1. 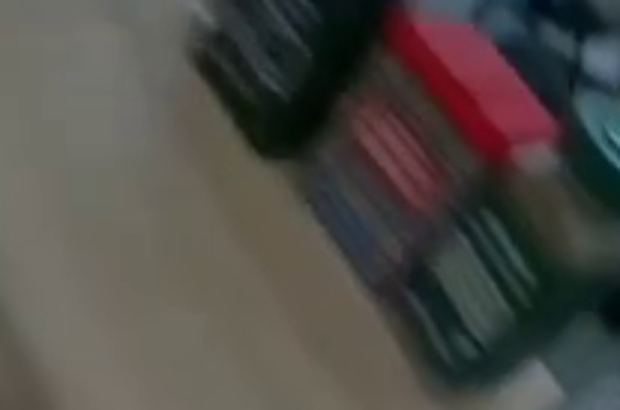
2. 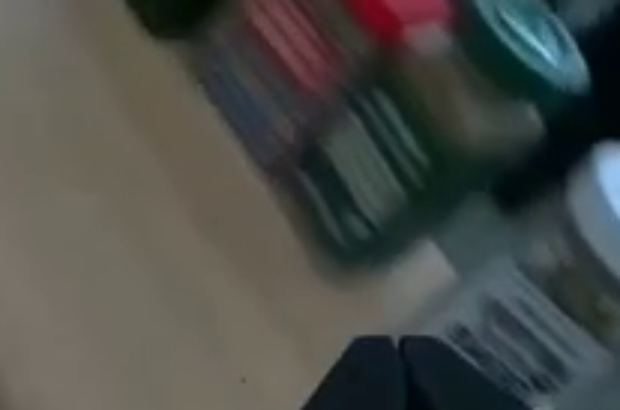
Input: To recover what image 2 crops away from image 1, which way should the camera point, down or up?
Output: up
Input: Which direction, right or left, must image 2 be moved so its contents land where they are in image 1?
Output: right
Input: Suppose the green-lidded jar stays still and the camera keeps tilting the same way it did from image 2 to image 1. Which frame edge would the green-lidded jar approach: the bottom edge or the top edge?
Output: the bottom edge
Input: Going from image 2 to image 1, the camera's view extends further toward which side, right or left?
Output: left
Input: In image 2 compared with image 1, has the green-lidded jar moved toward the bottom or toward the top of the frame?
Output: toward the top
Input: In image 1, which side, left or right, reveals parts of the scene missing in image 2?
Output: left
